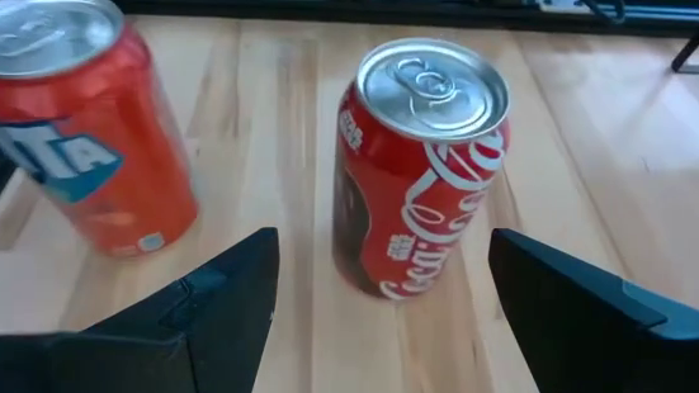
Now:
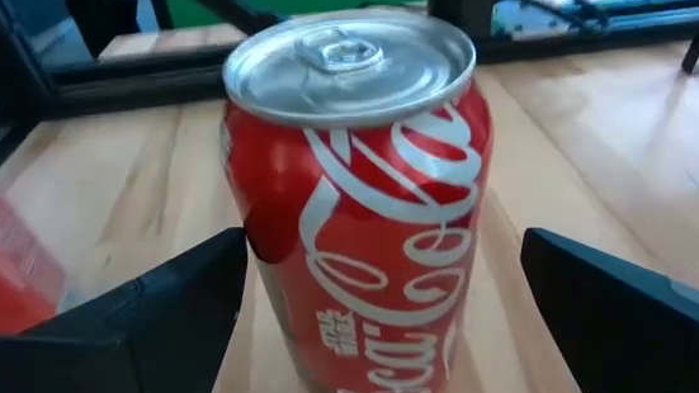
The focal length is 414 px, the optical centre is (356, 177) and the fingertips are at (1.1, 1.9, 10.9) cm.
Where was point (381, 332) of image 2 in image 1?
[427, 247]
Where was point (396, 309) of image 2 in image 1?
[440, 234]
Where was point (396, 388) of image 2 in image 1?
[418, 279]
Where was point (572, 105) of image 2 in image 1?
[572, 80]
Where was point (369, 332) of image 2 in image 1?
[420, 247]
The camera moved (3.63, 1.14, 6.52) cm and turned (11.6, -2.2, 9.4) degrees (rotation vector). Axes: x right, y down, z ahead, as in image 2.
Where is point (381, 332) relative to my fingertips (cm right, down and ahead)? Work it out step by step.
Same point in image 1: (427, 247)
Lens distortion: small
With the camera's turn undone = (427, 247) rotated by (-11.6, 2.2, -9.4) degrees = (466, 323)
Parallax in x = 466 - 381 = 85 px
Pixels from centre = 466 - 356 = 110 px
Depth = (focal length × move right - pixels from centre × move ahead) / parallax = (414 × 3.63 - 110 × 6.52) / 85 = (1502.82 - 717.2) / 85 = 785.62 / 85 = 9.2 cm
Right of the camera = (x - centre x) × depth / focal length = (381 - 356) × 9.2 / 414 = 0.6 cm
Down from the camera = (y - centre y) × depth / focal length = (332 - 177) × 9.2 / 414 = 3.4 cm
From the fingertips = (right, down, depth) - fingertips = (0.6, 3.4, 9.2) - (1.1, 1.9, 10.9) = (-0.5, 1.5, -1.7) cm
Would closing now pinch that exact spot? yes
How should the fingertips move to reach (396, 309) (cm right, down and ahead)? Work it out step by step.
Same point in image 1: (440, 234)
Lens distortion: small
With the camera's turn undone = (440, 234) rotated by (-11.6, 2.2, -9.4) degrees = (477, 307)
Parallax in x = 477 - 396 = 81 px
Pixels from centre = 477 - 356 = 121 px
Depth = (focal length × move right - pixels from centre × move ahead) / parallax = (414 × 3.63 - 121 × 6.52) / 81 = (1502.82 - 788.92) / 81 = 713.9 / 81 = 8.8 cm
Right of the camera = (x - centre x) × depth / focal length = (396 - 356) × 8.8 / 414 = 0.9 cm
Down from the camera = (y - centre y) × depth / focal length = (309 - 177) × 8.8 / 414 = 2.8 cm
From the fingertips = (right, down, depth) - fingertips = (0.9, 2.8, 8.8) - (1.1, 1.9, 10.9) = (-0.2, 0.9, -2.1) cm
Would closing now pinch that exact spot? yes
